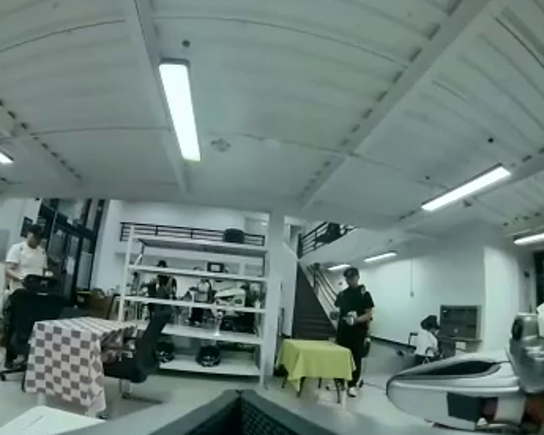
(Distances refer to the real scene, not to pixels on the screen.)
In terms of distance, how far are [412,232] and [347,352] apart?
11.521 feet

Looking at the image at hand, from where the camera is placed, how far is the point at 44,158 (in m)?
2.645

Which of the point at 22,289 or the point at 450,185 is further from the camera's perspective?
the point at 450,185

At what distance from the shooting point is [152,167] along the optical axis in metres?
3.346

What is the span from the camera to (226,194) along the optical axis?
4.098 m

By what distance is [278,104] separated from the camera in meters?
2.309

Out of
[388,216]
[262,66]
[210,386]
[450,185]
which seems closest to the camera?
[262,66]

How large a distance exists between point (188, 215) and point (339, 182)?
172.27 inches

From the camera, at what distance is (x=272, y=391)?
2483mm

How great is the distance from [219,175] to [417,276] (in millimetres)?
5021

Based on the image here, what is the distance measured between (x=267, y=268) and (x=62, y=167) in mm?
3678

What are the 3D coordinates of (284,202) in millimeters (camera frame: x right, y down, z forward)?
(220, -264, 4249)

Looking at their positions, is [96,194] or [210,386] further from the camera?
[96,194]

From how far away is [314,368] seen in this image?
2.260 m

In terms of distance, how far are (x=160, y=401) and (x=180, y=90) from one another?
284.4 cm

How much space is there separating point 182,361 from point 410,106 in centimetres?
404.7

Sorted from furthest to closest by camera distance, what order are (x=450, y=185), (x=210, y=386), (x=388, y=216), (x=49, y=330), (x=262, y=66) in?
(x=388, y=216) > (x=450, y=185) > (x=210, y=386) > (x=262, y=66) > (x=49, y=330)

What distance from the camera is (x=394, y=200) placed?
13.161 ft

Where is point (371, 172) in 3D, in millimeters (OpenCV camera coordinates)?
(1365, -651, 3304)

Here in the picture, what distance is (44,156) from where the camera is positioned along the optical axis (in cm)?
263.0

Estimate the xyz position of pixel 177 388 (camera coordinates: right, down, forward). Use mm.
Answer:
(-1095, 1967, 2153)

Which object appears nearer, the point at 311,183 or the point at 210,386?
the point at 210,386

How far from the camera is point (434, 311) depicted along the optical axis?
4.574 m
